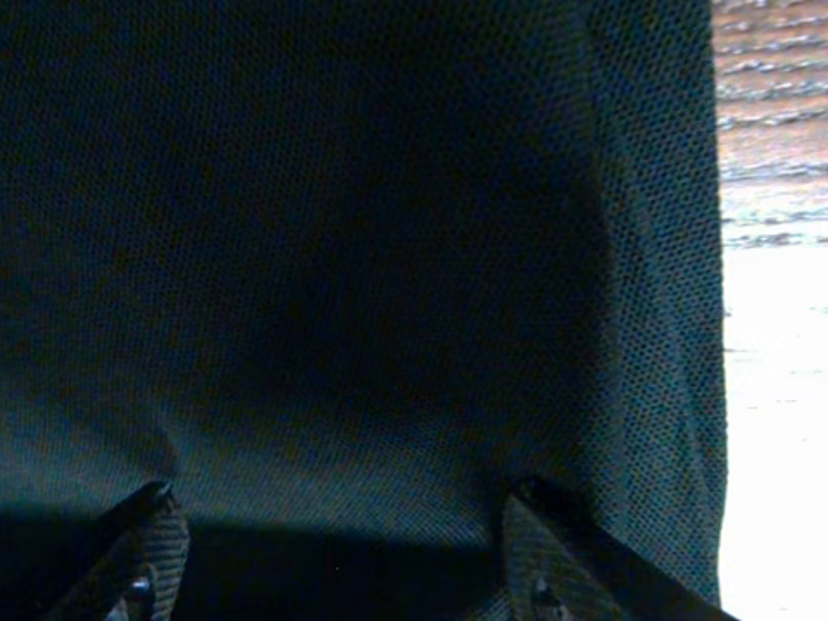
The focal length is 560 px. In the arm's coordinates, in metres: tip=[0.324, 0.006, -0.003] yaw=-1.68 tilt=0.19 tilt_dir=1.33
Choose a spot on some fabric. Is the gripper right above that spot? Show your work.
Fabric: at (275, 249)
Where the gripper would land: (346, 491)
Gap right in the image ≈ -0.012 m
Gap up in the image ≈ 0.044 m
Image right, in the arm's axes = (cos(yaw), sin(yaw)) = (cos(-1.68), sin(-1.68)) = (-0.109, -0.994)
Image up, in the arm's axes = (-sin(yaw), cos(yaw)) = (0.994, -0.109)
Move = gap right · image right + gap up · image up = -0.012 · (-0.109, -0.994) + 0.044 · (0.994, -0.109) = (0.045, 0.007) m
Goal = tip + move = (0.324, 0.006) + (0.045, 0.007) = (0.369, 0.013) m
Length of the move = √(0.045² + 0.007²) = 0.046 m
Lined up (within 0.02 m)? 0.046 ≥ 0.02, so no
